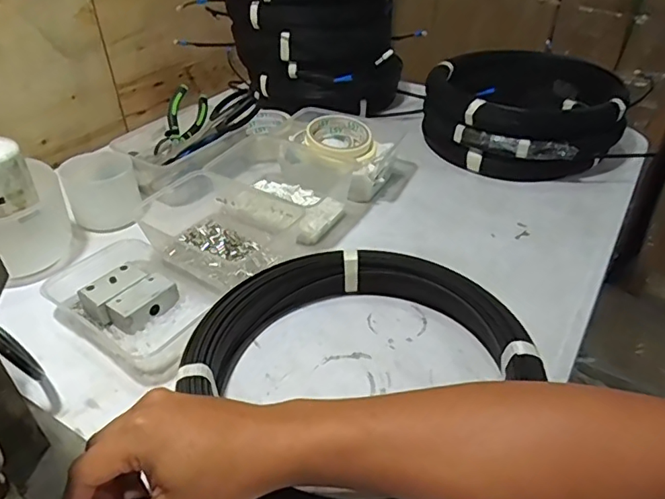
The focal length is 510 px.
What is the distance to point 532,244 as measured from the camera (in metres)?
0.618

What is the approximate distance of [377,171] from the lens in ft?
2.209

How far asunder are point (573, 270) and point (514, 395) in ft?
1.014

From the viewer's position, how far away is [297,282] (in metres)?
0.527

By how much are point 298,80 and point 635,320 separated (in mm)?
1204

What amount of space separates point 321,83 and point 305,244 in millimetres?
334

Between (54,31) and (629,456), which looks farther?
(54,31)

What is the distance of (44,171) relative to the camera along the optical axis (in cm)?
58.2

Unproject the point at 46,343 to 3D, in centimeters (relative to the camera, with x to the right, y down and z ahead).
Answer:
(-28.4, 9.3, 51.0)

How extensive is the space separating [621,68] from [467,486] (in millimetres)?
1507

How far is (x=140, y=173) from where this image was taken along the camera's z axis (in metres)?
0.686

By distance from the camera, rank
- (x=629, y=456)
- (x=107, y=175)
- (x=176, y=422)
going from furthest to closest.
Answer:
(x=107, y=175) → (x=176, y=422) → (x=629, y=456)

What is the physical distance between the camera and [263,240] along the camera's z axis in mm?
637

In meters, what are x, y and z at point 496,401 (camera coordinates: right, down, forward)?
(0.100, 0.092, 0.313)

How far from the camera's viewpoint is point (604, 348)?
54.62 inches

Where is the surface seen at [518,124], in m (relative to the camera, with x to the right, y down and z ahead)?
(0.255, -0.171, 0.707)

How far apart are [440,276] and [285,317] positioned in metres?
0.164

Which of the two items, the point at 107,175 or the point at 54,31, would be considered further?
the point at 54,31

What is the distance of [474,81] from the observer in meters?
0.946

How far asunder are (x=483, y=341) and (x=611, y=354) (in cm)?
109.7

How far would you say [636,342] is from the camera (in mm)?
1408

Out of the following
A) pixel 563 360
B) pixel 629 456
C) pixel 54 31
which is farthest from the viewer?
pixel 54 31

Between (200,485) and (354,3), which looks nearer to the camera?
(200,485)
